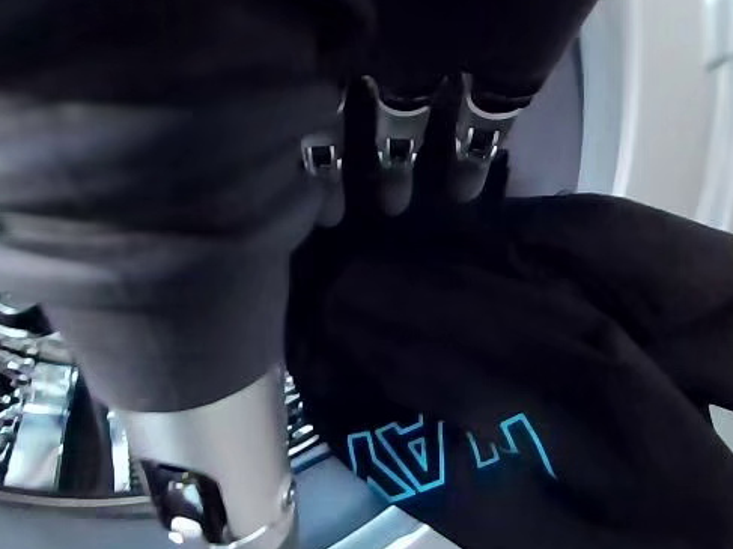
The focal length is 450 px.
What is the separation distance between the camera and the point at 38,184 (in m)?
0.05

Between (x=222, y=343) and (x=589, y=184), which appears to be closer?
(x=222, y=343)

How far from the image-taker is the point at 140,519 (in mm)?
225

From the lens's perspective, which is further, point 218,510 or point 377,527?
point 377,527

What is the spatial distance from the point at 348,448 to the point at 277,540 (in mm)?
161

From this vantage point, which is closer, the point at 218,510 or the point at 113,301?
the point at 113,301

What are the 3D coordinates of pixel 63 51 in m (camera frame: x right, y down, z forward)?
(-0.028, -0.021, 0.042)

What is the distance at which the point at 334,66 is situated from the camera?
63mm

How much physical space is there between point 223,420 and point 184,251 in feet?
0.11

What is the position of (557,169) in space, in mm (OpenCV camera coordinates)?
(95, -53, 224)

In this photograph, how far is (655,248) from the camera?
0.682ft

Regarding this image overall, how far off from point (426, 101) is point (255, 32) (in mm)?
87

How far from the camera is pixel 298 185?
2.72 inches

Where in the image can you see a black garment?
[553, 391]

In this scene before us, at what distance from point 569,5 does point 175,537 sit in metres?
0.12

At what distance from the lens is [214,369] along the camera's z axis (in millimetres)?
72

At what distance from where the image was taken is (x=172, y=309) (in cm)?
6.4

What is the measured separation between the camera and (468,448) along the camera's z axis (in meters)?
0.25
